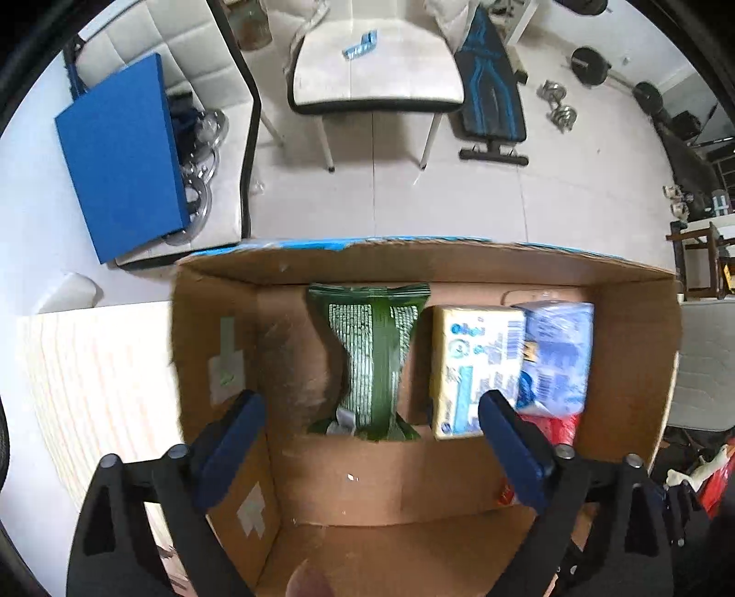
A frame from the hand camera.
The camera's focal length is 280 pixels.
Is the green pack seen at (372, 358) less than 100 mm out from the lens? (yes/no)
No
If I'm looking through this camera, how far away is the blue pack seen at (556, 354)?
184 mm
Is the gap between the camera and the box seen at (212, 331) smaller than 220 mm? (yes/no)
Yes
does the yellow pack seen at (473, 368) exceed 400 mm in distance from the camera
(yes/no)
No
